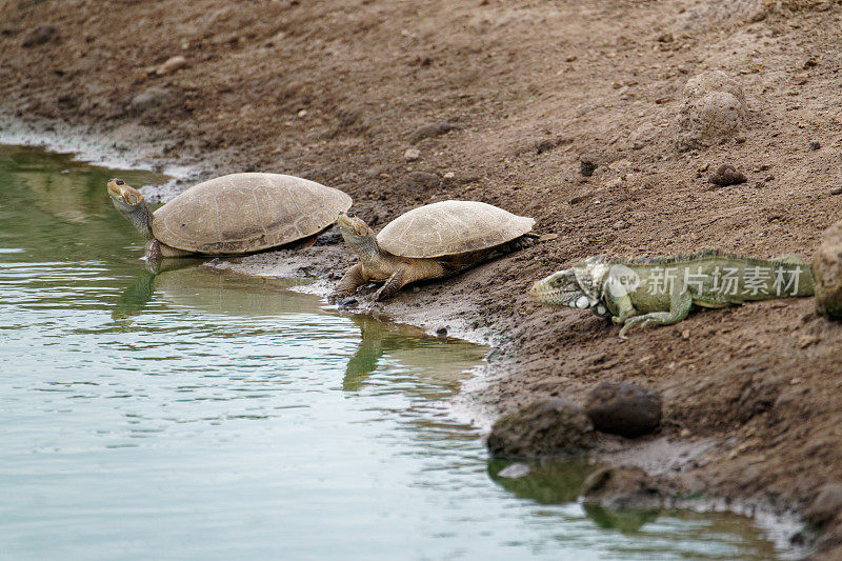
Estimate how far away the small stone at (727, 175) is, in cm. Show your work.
Edge pixels: (707, 181), (744, 175)
Actual size ≈ 30.8 cm
Size in the image = √((744 − 707)² + (181 − 175)²) = 37 px
Focal length ≈ 2000 px
Distance = focal length × actual size / size in the image = 2000 × 30.8 / 37 = 1664.9 cm
